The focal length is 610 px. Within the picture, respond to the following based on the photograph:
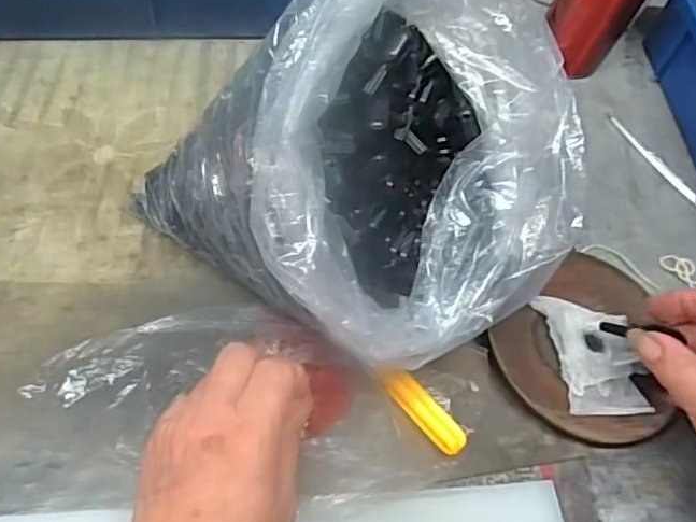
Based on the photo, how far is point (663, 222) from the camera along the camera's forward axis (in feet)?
1.530

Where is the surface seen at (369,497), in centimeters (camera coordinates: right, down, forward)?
(0.8, 11.8, 32.8)

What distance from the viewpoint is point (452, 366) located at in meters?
0.381

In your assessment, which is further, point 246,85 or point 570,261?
point 570,261

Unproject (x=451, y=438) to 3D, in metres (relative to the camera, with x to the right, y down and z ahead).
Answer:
(0.052, 0.093, 0.346)

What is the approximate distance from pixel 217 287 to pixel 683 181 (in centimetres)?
35.9

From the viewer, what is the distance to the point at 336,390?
0.355 metres

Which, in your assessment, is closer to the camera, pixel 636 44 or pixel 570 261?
pixel 570 261

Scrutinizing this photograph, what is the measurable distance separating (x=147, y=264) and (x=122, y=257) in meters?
0.017

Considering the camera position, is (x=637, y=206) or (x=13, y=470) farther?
(x=637, y=206)

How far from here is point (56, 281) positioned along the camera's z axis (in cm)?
36.9

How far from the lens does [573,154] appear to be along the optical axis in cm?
33.0

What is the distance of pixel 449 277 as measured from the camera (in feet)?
1.061

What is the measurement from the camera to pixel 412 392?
1.169 feet

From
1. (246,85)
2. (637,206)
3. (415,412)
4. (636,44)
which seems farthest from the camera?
(636,44)

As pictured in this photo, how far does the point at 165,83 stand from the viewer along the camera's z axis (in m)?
0.450

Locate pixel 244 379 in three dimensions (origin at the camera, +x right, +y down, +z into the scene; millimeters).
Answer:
(-49, 53, 285)

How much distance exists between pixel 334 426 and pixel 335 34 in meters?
0.211

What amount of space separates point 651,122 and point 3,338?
0.502m

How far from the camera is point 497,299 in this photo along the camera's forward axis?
32.0 centimetres

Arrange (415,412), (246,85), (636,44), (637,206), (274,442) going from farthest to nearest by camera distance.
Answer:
(636,44) → (637,206) → (415,412) → (246,85) → (274,442)

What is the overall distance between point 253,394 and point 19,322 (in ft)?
0.568

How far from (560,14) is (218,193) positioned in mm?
331
